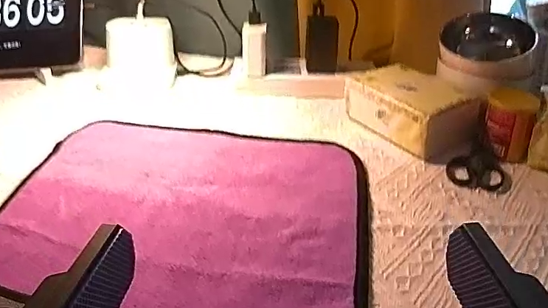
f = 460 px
Answer with the object that is smaller in real life, the tissue box at [428, 116] or the tablet clock.

the tissue box

Moving the tablet clock horizontally to reach the tissue box at [428, 116]: right or left?

right

Which direction in the image, down or up, should the tablet clock be moved toward the tissue box at [428, 116]?

down

If the robot picked up the white-based desk lamp, which horizontal direction would it need to carry it to reach the tablet clock?

left

in the photo, does the tissue box at [428, 116] have to go down or up to get to the white-based desk lamp?

up

